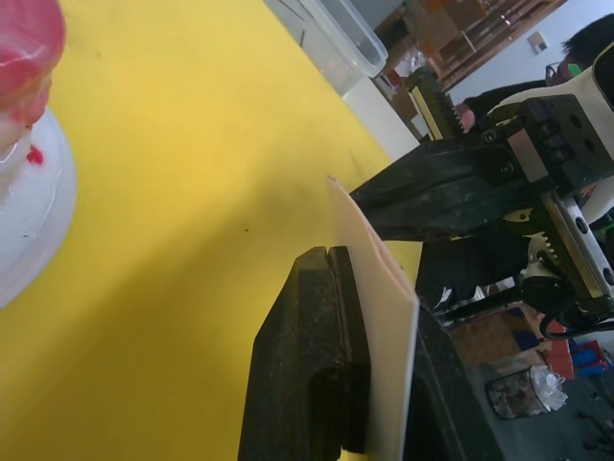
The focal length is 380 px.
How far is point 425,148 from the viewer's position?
126mm

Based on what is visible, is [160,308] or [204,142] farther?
[204,142]

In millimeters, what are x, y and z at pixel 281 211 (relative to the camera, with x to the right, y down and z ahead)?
(-14, -12, 216)

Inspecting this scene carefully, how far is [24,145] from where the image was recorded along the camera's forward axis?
0.317ft

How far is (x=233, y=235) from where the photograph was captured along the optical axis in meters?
0.18

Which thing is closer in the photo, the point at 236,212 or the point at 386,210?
the point at 386,210

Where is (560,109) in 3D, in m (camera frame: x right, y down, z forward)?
(0.092, -0.045, 0.135)

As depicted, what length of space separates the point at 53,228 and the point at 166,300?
4.6 centimetres

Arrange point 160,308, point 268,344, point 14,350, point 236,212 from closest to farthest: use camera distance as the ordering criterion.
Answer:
point 268,344 → point 14,350 → point 160,308 → point 236,212

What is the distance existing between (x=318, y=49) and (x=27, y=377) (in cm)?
38.0

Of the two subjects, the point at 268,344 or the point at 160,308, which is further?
the point at 160,308

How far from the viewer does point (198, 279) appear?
0.15 meters

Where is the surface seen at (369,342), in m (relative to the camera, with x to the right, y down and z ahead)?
(0.010, 0.018, 0.061)

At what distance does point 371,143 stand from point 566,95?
249 millimetres

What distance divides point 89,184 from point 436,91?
14.7cm

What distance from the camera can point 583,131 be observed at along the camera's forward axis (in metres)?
0.14

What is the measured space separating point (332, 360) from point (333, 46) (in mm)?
390

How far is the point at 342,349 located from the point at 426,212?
0.07 m

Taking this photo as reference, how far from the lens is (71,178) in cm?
11.8

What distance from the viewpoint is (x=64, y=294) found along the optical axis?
11.5 cm

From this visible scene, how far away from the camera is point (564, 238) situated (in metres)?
0.14

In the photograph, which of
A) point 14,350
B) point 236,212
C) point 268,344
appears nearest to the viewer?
point 268,344

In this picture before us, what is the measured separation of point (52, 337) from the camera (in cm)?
10.8
